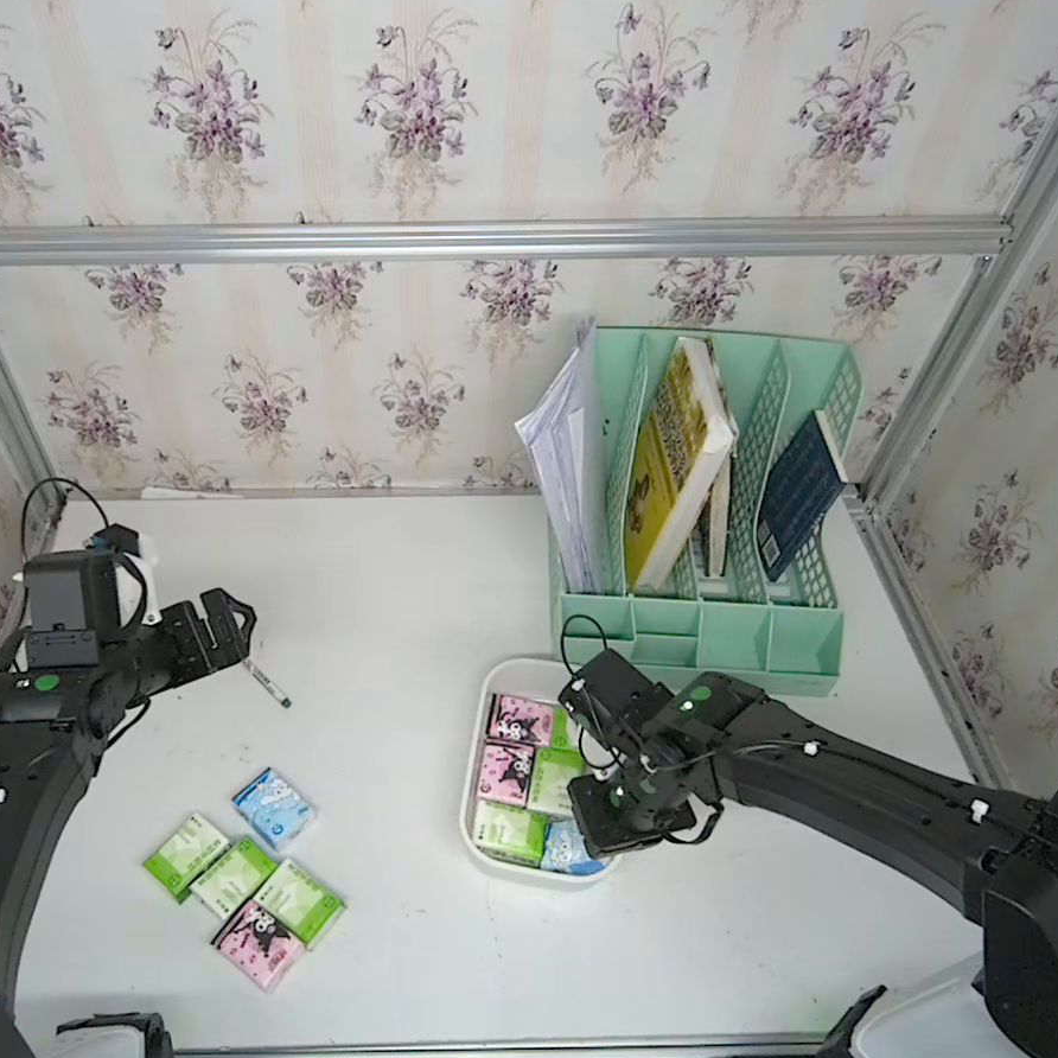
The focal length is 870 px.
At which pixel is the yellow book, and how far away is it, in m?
(662, 515), 1.004 m
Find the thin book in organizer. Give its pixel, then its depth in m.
(719, 518), 1.053 m
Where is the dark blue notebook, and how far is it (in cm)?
(791, 508), 108.7 cm
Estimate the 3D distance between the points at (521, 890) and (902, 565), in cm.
74.0
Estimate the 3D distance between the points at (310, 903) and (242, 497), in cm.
61.7
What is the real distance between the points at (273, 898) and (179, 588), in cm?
32.5
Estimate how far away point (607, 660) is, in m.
0.699
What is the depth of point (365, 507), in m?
1.258
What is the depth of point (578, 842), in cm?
76.2
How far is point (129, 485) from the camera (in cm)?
125.5
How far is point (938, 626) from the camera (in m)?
1.141
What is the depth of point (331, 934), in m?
0.847
